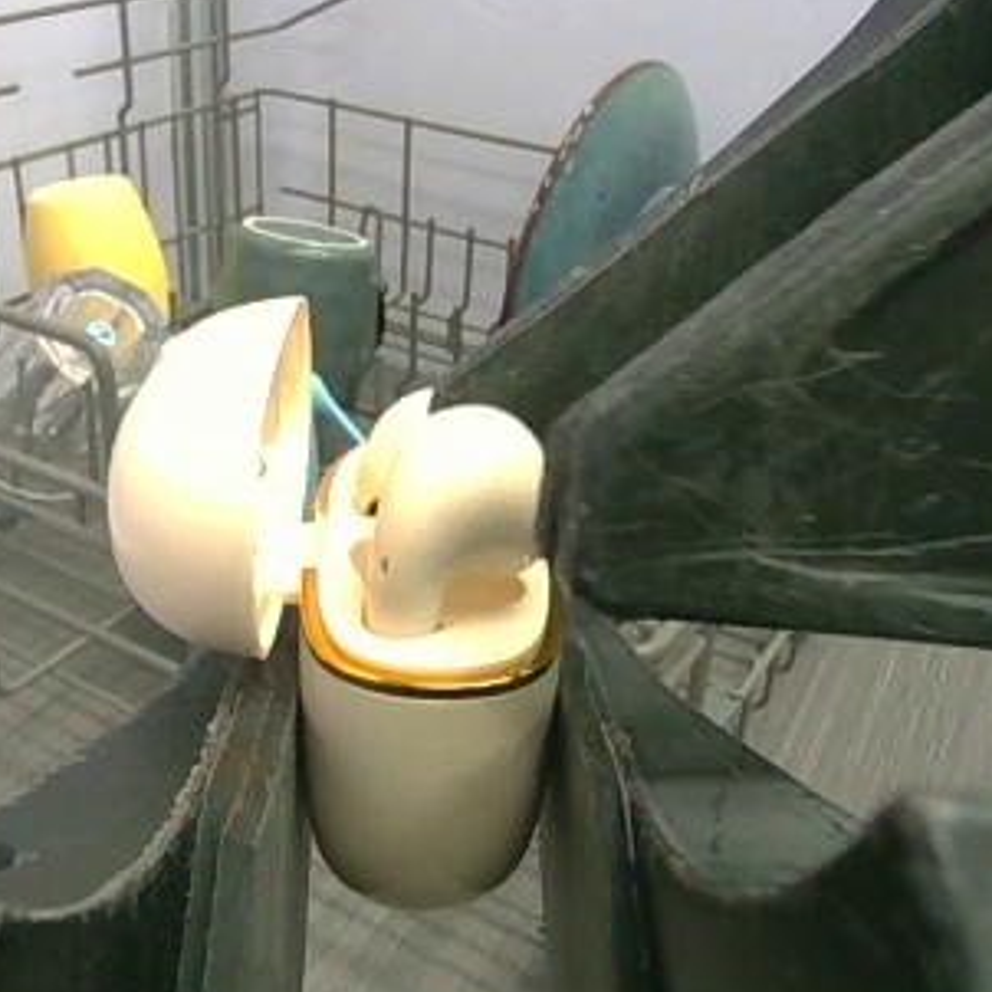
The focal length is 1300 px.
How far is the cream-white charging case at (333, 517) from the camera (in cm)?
11.3
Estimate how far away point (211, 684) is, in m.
0.111
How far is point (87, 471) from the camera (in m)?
0.593
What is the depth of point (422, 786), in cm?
10.6
